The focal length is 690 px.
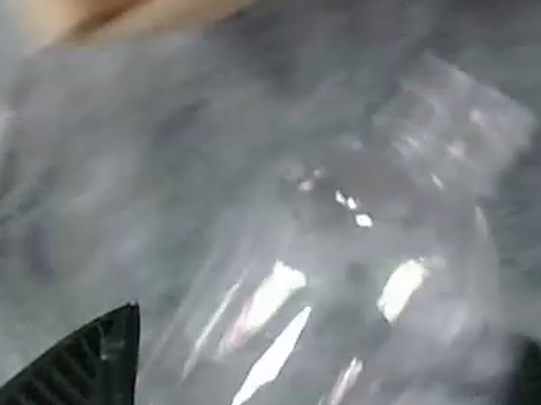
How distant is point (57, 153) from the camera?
0.455ft

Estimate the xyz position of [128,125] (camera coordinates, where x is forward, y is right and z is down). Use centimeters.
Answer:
(13.5, -2.8, -1.5)

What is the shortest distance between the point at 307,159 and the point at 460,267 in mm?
34

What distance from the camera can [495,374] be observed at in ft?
0.444

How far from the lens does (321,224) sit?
0.438ft

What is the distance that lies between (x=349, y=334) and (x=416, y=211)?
28mm

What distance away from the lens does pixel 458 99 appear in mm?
124

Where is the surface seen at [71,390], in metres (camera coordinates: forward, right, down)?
(0.108, -0.032, 0.030)

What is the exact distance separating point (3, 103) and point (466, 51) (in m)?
0.089

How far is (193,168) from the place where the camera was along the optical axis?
0.442 feet

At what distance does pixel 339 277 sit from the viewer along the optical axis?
13.5 centimetres

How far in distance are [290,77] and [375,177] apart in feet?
0.079

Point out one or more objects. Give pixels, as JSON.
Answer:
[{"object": "clear bottle", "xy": [325, 296]}]

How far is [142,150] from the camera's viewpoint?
0.136 meters

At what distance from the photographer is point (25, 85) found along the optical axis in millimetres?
136
